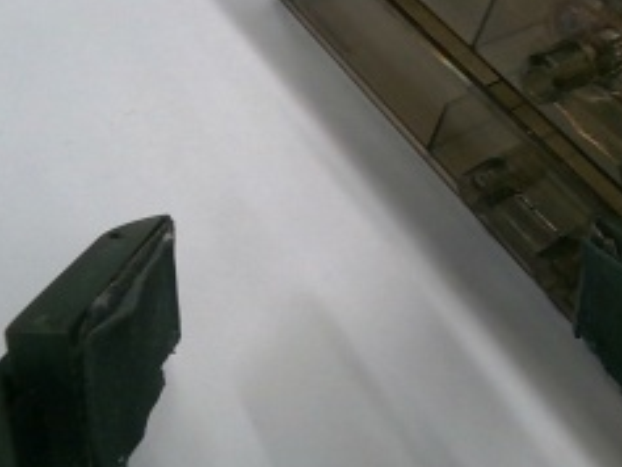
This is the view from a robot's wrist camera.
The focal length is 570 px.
Question: Report the depth value at the box seen at column 618, row 101.
Answer: 10 centimeters

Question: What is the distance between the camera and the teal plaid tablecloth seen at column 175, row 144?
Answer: not in frame

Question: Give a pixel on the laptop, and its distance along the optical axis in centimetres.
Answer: not in view

Question: Quick one: depth of pixel column 127, row 140?
Answer: 16 centimeters

